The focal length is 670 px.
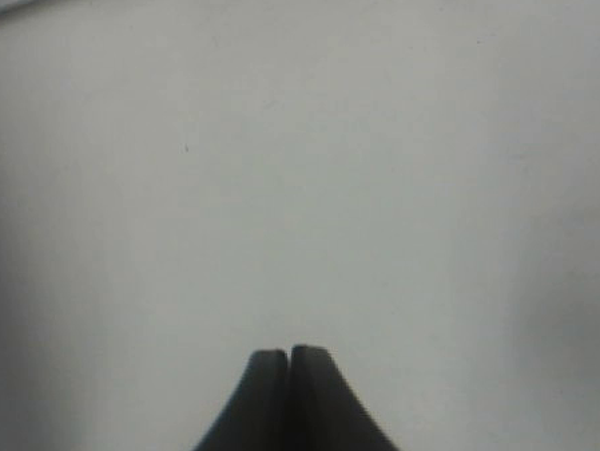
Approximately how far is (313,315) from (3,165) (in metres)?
0.18

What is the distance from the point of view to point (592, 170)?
0.22 m

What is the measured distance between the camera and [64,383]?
0.990 ft

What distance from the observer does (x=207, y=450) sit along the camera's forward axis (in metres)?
0.08

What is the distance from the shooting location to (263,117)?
27.3 centimetres

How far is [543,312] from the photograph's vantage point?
8.64 inches

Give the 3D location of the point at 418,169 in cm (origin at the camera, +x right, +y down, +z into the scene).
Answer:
(4.3, -2.0, 24.2)

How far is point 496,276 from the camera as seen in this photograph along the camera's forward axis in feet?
0.74

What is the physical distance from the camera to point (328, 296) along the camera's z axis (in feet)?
0.83

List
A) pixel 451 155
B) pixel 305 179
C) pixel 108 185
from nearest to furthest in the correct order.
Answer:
pixel 451 155
pixel 305 179
pixel 108 185

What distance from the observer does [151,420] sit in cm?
27.9

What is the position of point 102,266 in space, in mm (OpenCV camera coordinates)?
(-89, 19, 300)

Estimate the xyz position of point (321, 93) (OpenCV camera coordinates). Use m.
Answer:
(0.008, -0.052, 0.263)

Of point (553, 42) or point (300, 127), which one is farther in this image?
point (300, 127)

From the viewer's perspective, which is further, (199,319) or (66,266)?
(66,266)

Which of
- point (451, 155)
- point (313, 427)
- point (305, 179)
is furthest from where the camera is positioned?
point (305, 179)

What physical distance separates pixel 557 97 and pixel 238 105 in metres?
0.12

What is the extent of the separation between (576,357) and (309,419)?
0.15 meters

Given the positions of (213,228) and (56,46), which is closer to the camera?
(213,228)

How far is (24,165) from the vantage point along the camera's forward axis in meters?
0.33

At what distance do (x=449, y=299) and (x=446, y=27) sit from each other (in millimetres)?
98

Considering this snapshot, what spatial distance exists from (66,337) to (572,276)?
0.22 metres

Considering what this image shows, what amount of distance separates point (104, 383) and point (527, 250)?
18.5cm
